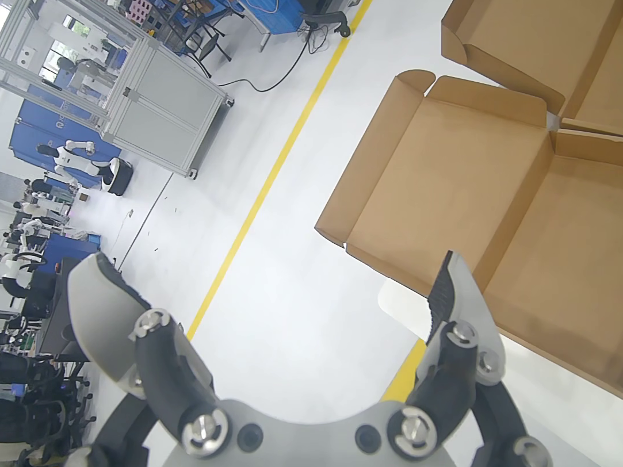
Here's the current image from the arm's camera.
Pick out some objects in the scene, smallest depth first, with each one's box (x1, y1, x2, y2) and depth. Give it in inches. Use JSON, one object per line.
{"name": "blue cabinet", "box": [37, 234, 99, 274], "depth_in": 121.9}
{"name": "white humanoid robot", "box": [37, 140, 133, 196], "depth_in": 155.8}

